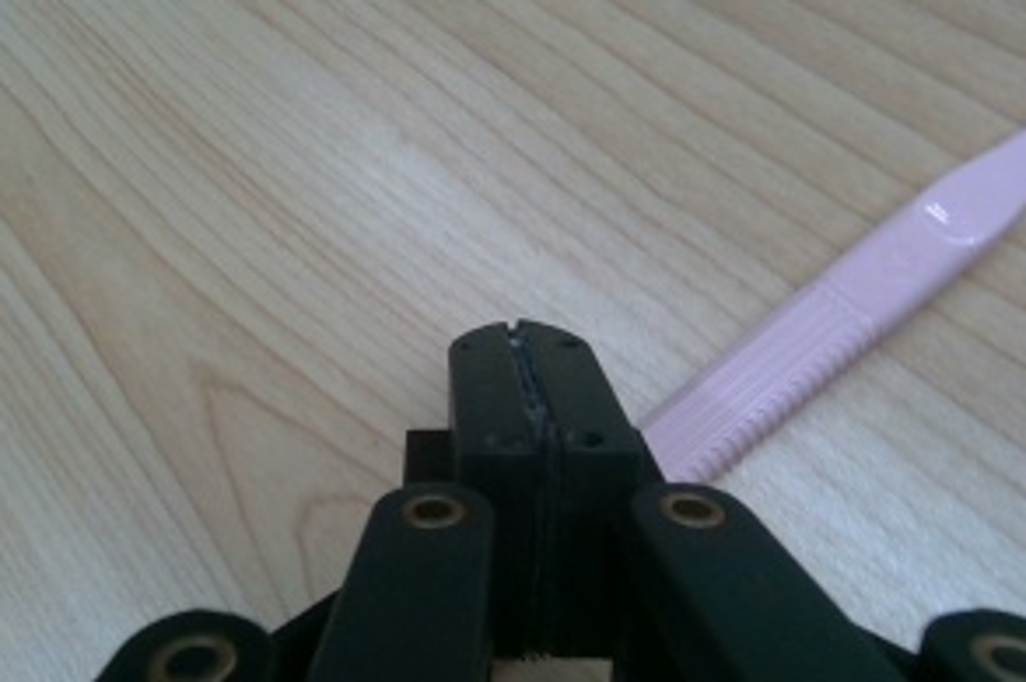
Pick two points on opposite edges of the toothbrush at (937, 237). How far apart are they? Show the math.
Physical size ≈ 1.2 cm
Endpoints: (910, 204), (961, 267)
Apparent size = √((961 - 910)² + (267 - 204)²) = 81 px
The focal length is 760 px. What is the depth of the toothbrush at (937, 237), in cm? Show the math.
Distance = focal length × physical size / apparent size = 760 × 1.2 / 81 = 11.3 cm
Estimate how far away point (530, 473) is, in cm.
7.6
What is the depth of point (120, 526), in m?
0.124
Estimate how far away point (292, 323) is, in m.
0.131
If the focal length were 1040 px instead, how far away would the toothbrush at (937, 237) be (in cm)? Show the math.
Distance = focal length × physical size / apparent size = 1040 × 1.2 / 81 = 15.4 cm
